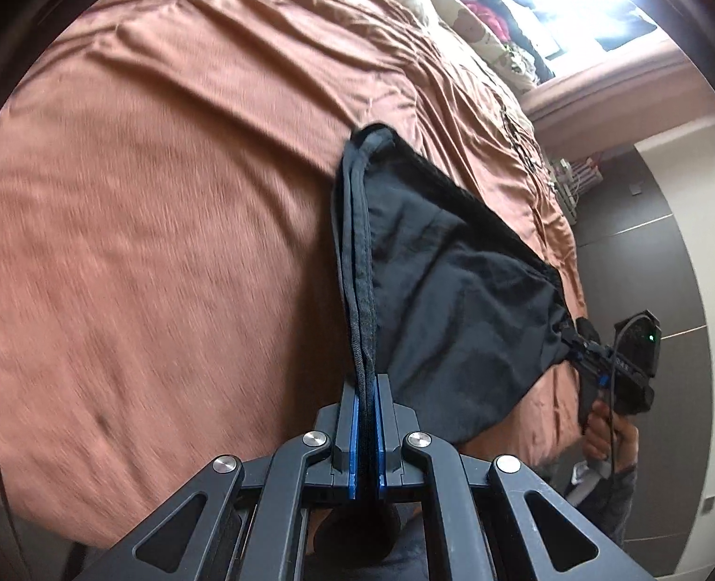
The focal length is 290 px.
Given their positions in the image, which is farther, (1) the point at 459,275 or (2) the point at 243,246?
(1) the point at 459,275

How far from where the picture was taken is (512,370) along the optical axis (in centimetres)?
20.8

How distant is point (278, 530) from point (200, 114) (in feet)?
0.701

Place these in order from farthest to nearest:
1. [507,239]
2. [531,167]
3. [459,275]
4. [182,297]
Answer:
[531,167] → [507,239] → [459,275] → [182,297]

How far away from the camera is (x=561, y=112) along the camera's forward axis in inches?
42.83

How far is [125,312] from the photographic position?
9.8cm

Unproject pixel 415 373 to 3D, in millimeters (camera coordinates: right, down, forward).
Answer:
(35, 50, 166)

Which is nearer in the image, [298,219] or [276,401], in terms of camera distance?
[276,401]

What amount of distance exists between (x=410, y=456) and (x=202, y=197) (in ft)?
0.506

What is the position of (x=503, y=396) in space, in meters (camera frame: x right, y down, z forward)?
(0.116, 0.083, 0.198)

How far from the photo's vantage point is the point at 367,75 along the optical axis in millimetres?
301

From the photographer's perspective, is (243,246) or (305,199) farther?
(305,199)

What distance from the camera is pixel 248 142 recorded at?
0.163 m

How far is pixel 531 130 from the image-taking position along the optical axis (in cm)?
84.5

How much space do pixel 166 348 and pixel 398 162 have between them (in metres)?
0.213

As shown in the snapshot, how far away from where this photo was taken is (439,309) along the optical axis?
191 millimetres

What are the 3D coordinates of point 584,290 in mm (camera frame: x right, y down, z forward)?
(1340, -19, 1332)

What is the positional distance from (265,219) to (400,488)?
0.148 metres

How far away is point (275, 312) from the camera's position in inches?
5.75

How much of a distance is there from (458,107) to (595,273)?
1.506 meters

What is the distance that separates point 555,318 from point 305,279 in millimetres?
271

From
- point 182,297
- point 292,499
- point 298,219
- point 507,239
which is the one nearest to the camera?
point 292,499

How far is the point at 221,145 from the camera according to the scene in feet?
0.495
